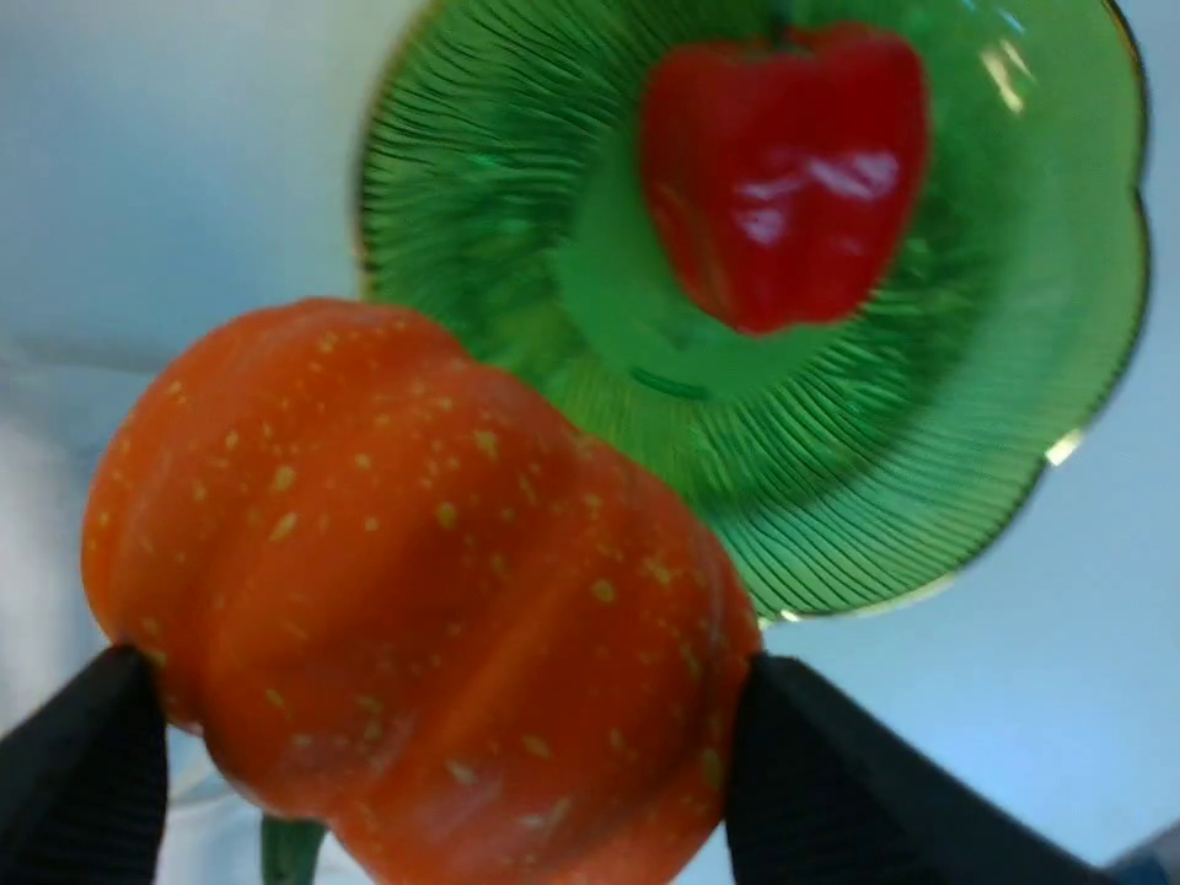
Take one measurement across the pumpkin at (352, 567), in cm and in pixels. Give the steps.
Physical span ≈ 7.4 cm
Edges: (132, 411), (716, 825)
Span in the image = √((716 - 132)² + (825 - 411)²) = 716 px
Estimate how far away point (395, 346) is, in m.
0.117
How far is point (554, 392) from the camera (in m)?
0.352
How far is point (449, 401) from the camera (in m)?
0.109
